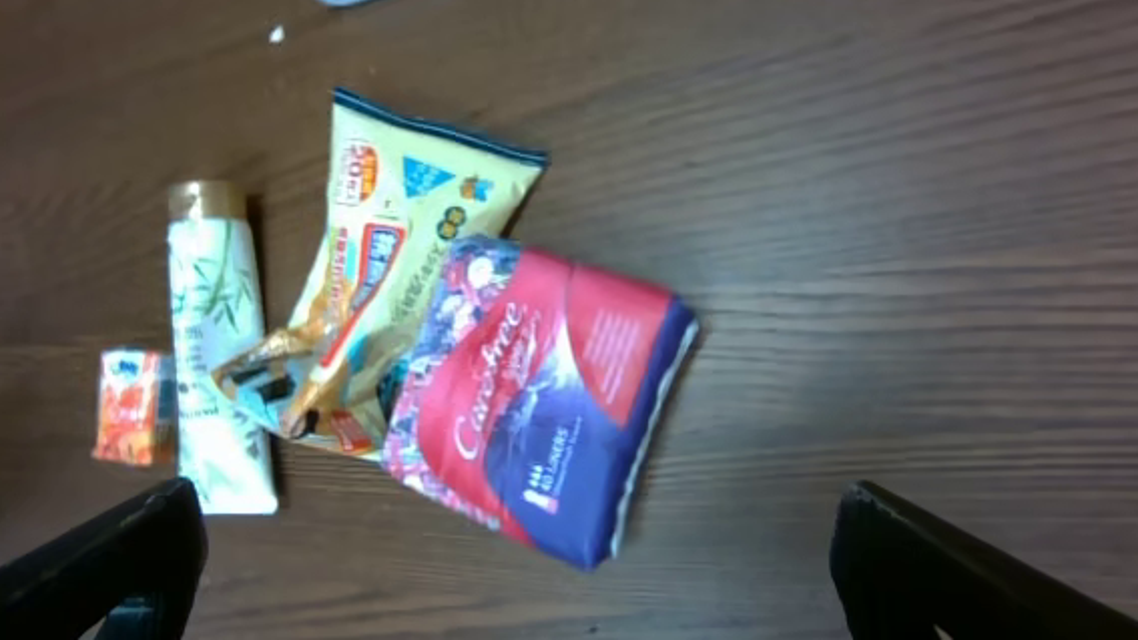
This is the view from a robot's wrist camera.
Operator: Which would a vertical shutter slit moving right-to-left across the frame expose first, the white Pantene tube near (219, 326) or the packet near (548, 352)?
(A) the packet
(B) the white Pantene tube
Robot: A
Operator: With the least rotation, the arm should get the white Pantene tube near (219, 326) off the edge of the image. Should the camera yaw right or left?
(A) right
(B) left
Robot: A
